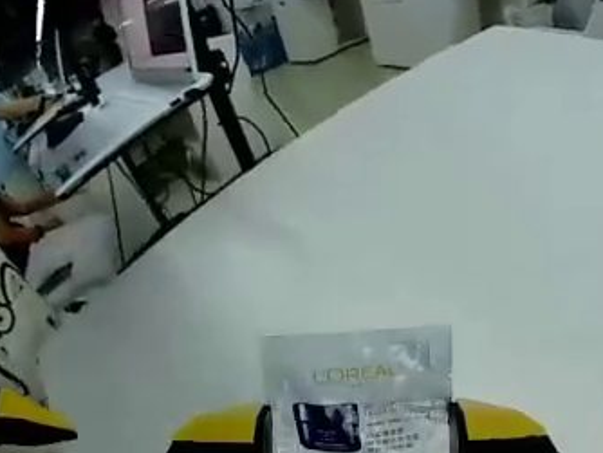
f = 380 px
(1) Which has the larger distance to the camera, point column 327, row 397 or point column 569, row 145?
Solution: Probably point column 569, row 145.
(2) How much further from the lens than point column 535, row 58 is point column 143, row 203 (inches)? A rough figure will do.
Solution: My estimate is 46 in.
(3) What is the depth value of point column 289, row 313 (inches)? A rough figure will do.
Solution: About 12 in.
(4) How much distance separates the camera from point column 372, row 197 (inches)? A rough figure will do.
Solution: Depth: 16 in.
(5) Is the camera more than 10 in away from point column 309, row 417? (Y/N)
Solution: N
